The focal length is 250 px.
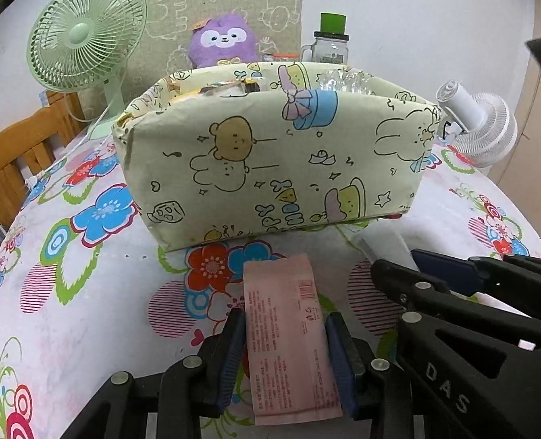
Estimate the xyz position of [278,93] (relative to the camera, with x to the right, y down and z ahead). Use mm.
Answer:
(3, -59, 106)

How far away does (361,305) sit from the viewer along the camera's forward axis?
13.4 centimetres

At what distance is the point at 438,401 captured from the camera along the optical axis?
39 millimetres

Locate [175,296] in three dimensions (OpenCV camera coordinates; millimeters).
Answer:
(-60, 46, 141)

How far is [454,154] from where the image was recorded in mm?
303

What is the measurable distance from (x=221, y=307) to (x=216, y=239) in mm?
47

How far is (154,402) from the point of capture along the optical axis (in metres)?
0.057

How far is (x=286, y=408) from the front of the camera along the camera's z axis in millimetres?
80

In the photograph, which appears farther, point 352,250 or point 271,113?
point 352,250

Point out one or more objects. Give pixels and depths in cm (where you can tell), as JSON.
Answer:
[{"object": "purple plush", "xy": [223, 45], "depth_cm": 38.9}, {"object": "green fan", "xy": [86, 47]}, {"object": "floral tablecloth", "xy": [80, 293], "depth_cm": 14.1}, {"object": "wooden chair", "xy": [7, 164]}, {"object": "white fan", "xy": [479, 128], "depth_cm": 50.3}, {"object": "fabric storage box", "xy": [273, 164], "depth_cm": 12.9}]

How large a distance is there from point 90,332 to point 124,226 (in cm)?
9.6

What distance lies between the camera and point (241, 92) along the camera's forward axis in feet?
0.436

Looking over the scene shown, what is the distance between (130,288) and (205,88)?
0.140m

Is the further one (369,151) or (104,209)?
(104,209)

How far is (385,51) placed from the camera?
528 millimetres

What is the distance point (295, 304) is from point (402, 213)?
126 millimetres

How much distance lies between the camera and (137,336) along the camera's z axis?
121 mm

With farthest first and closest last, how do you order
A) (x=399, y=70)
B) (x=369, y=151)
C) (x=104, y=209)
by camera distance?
(x=399, y=70), (x=104, y=209), (x=369, y=151)
